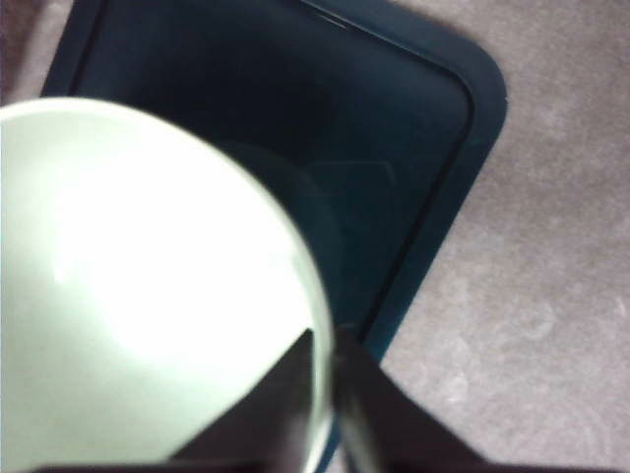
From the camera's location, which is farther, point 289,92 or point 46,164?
point 289,92

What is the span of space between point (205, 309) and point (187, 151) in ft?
0.220

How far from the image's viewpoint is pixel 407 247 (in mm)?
170

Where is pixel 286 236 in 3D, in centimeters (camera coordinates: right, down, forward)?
(-0.9, 0.0, 10.8)

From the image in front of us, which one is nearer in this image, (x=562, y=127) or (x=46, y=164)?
(x=46, y=164)

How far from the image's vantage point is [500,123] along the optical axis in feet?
0.522

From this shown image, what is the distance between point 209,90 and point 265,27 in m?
0.031

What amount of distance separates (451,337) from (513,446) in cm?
5.2

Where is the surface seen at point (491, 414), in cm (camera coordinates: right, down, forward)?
(6.8, 7.2, 18.0)

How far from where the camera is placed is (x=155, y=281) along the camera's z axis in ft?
0.524

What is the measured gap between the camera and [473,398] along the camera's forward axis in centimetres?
18.0

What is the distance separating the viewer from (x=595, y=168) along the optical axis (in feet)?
0.546

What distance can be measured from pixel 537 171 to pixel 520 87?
0.105 ft

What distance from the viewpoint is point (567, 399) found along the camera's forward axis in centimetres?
17.8

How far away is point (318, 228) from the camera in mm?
172

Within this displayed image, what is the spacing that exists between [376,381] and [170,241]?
0.093m

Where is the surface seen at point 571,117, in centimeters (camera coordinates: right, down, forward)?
(9.1, -4.3, 16.5)

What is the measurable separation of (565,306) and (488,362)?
0.036 m

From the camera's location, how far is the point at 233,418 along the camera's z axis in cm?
7.9

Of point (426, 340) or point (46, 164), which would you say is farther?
point (426, 340)

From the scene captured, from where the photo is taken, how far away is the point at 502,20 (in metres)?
0.162
